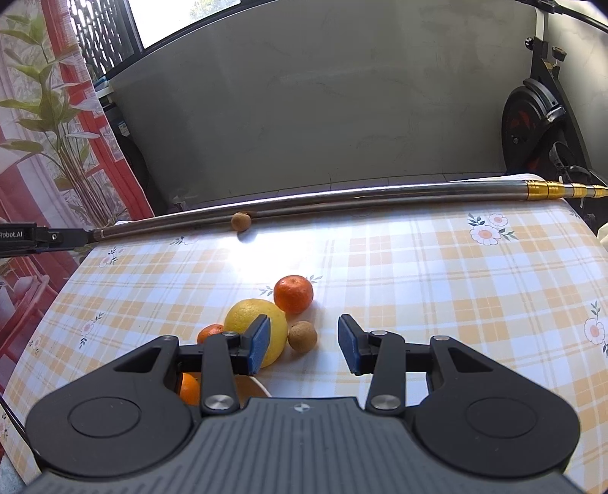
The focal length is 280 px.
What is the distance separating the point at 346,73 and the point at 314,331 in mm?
1193

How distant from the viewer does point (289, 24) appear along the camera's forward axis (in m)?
0.935

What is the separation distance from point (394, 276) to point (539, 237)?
0.651ft

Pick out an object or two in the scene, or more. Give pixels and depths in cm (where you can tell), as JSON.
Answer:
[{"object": "yellow lemon", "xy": [251, 323]}, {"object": "small brown fruit", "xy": [302, 336], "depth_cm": 22.6}, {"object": "tangerine", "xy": [293, 293], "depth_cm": 25.6}]

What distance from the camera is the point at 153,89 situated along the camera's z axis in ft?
3.919

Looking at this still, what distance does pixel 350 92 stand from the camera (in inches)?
43.94

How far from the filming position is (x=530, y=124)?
706mm

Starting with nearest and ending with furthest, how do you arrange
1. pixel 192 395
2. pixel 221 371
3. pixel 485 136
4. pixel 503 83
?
pixel 221 371, pixel 192 395, pixel 503 83, pixel 485 136

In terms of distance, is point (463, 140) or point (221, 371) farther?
point (463, 140)

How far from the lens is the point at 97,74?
48.28 inches

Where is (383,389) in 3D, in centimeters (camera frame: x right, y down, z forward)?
(2.0, 3.3, 6.0)

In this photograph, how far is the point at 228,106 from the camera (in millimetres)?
1239

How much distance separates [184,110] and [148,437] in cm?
157.1

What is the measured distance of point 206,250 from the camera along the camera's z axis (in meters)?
0.395

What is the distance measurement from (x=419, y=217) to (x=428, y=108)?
1050 mm

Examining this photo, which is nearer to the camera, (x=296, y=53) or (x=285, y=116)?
(x=296, y=53)

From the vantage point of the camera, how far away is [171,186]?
5.265ft

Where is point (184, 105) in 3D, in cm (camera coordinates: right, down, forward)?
(-61.7, -76.2, 125.3)
